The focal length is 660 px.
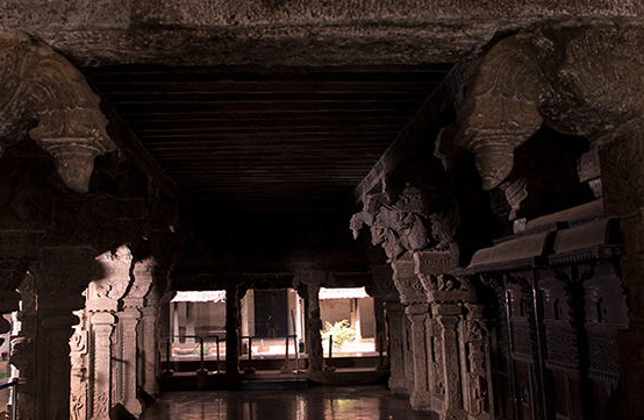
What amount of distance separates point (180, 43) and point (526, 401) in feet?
13.5

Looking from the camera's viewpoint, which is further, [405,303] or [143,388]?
[143,388]

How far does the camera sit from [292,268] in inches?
463

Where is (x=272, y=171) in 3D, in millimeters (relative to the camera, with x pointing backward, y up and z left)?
(-7147, 420, 541)

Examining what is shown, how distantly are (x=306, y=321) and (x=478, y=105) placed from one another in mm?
10728

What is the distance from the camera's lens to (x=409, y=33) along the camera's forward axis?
2.41m

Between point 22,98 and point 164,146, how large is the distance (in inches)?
136

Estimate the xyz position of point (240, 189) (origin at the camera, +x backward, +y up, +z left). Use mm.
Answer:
(-8256, 265, 1037)

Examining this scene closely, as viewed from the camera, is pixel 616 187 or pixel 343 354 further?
pixel 343 354

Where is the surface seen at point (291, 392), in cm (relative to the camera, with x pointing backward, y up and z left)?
(-1091, -299, 51)

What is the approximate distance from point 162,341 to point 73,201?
989cm

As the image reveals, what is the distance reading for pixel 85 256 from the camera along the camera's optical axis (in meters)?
5.76

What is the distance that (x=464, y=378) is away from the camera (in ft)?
23.7

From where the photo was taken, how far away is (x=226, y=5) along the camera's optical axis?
231cm

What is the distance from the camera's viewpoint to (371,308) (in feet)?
65.5

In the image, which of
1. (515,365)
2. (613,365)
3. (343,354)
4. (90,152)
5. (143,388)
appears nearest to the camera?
(90,152)

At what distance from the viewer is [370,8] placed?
2.34 meters

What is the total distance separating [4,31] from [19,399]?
14.0ft

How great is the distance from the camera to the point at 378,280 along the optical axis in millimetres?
10836

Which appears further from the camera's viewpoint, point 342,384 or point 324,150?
point 342,384

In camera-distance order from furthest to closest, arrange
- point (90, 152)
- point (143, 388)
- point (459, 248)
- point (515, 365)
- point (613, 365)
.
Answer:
point (143, 388) → point (459, 248) → point (515, 365) → point (613, 365) → point (90, 152)

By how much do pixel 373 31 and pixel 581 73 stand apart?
759 mm

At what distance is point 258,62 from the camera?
2613 millimetres
